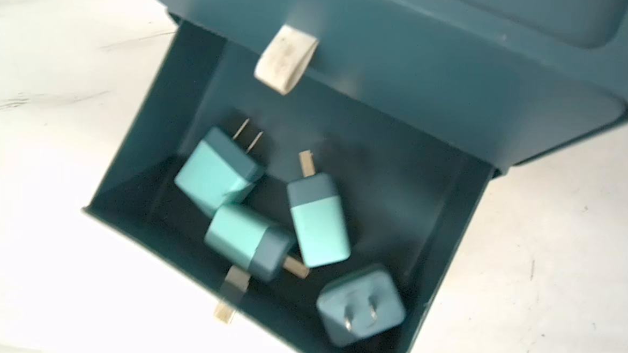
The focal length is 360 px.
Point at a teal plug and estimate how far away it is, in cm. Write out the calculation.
Position in the image: (316, 209)
Edges: (291, 212), (340, 202)
Apparent size = √((340 − 291)² + (212 − 202)²) = 50 px
True size ≈ 3.2 cm
Distance = focal length × true size ÷ apparent size = 360 × 3.2 ÷ 50 = 23.0 cm
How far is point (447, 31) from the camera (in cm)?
9.7
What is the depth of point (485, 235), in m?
0.29
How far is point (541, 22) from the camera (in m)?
0.09
